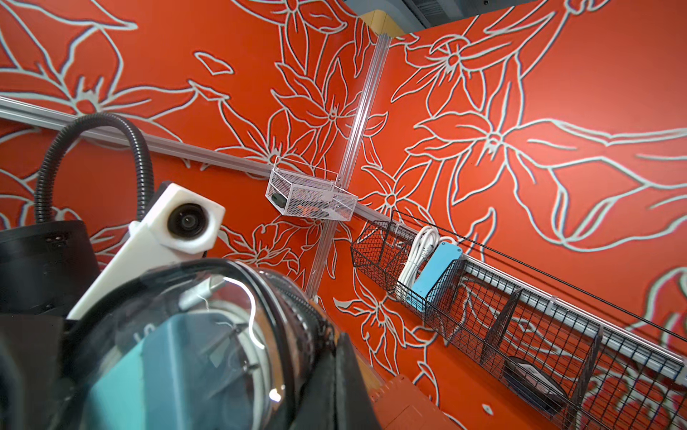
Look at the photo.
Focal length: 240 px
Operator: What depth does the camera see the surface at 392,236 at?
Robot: Roughly 72 cm.
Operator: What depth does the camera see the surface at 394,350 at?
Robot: Roughly 70 cm.
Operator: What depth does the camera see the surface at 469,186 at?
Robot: Roughly 58 cm.
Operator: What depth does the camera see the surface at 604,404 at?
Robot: Roughly 40 cm.
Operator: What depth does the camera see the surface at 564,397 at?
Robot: Roughly 36 cm.
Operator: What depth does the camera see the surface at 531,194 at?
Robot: Roughly 49 cm.
